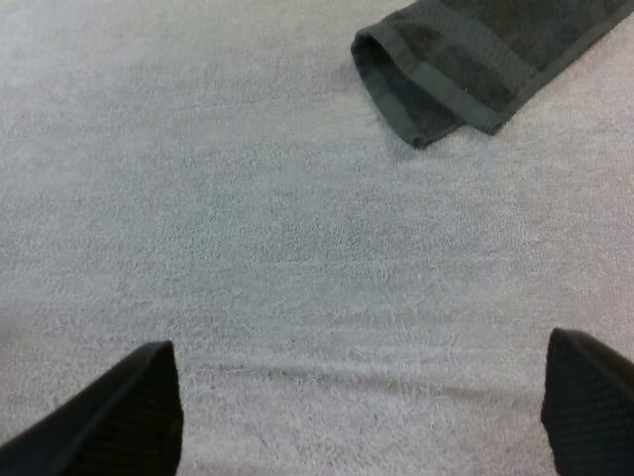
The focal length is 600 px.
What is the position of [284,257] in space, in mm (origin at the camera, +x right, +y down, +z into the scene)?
(-30, 8, 459)

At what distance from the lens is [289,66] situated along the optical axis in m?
0.547

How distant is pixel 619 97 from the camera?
441mm

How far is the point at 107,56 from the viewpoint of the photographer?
628mm

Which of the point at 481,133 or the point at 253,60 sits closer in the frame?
the point at 481,133

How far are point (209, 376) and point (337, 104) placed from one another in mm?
246

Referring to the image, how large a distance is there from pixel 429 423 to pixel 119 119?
405 millimetres

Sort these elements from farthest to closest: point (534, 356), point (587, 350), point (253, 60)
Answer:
point (253, 60), point (534, 356), point (587, 350)

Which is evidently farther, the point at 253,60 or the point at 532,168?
the point at 253,60

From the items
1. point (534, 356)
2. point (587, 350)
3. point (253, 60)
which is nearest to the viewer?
point (587, 350)

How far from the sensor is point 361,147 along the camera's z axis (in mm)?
485

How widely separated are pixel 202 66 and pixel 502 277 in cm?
35.1

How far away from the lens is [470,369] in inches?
15.10

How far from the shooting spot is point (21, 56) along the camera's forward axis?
26.38 inches

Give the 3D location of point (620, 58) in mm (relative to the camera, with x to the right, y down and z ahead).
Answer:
(223, -142, 457)

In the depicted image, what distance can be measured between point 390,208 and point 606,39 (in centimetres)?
21.3

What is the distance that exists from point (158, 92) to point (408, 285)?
1.059 feet

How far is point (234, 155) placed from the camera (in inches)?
20.45

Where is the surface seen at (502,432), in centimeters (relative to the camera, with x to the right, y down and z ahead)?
(10.6, 11.0, 36.2)

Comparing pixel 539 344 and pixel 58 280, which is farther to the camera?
pixel 58 280

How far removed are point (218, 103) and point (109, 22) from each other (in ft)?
0.651

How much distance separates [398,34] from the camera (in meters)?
0.487

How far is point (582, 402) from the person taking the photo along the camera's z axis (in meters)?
0.097
